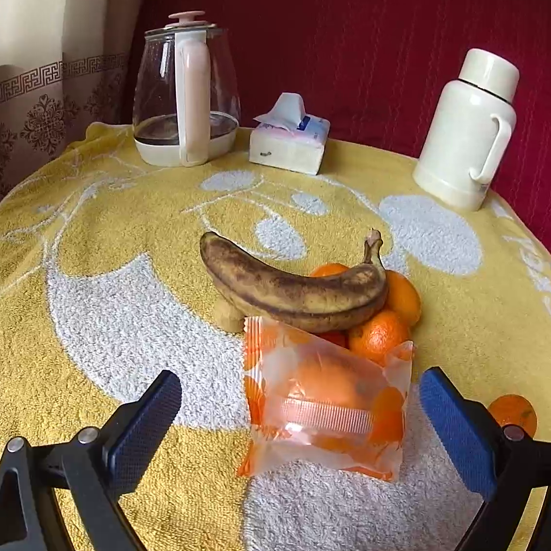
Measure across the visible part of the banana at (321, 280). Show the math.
True size ~ 9.5 cm
Edge pixels: (213, 282), (386, 280)
Size in pixels = sqrt((386 - 213)**2 + (282 - 280)**2) = 173 px
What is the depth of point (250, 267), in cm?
15.5
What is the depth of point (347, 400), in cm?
11.2
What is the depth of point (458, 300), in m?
0.24
